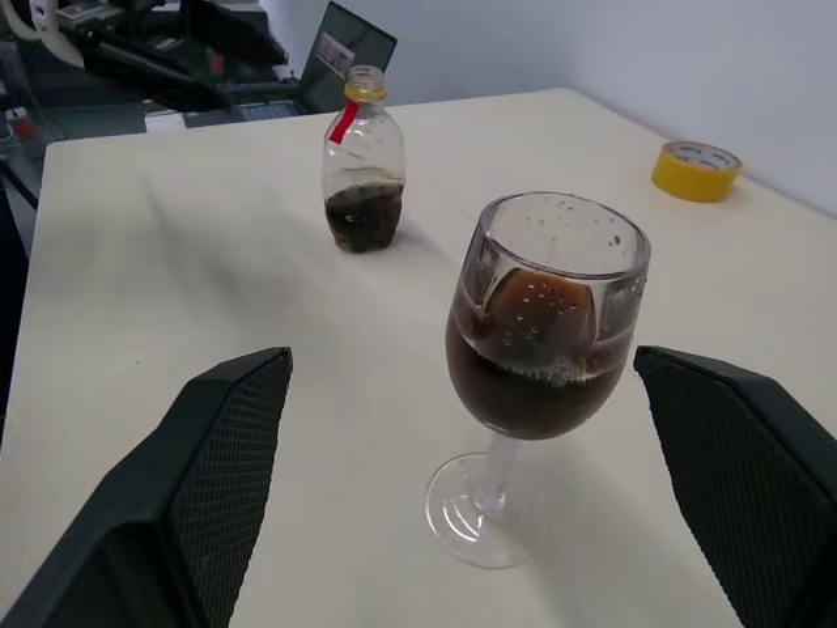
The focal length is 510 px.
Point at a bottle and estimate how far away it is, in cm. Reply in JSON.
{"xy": [362, 164], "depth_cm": 41.6}
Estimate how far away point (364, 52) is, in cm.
97.8
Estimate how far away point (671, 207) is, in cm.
60.2
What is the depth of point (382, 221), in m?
0.457
